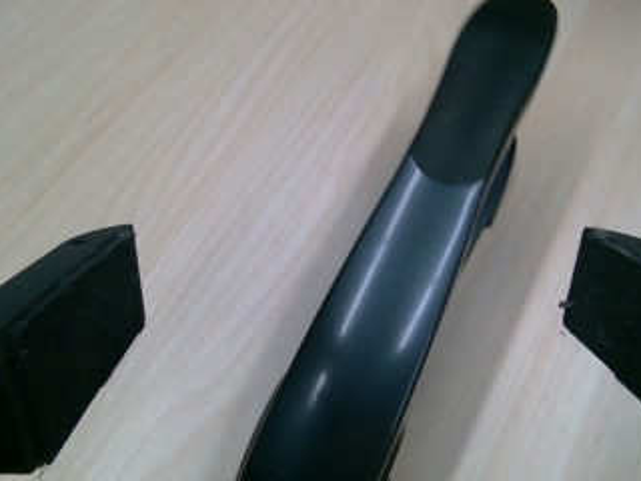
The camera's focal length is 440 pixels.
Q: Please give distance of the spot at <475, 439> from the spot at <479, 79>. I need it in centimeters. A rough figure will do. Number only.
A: 15
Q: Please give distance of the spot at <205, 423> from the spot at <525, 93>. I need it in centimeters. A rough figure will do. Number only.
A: 19
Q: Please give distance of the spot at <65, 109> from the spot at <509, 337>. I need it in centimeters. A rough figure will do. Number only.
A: 31
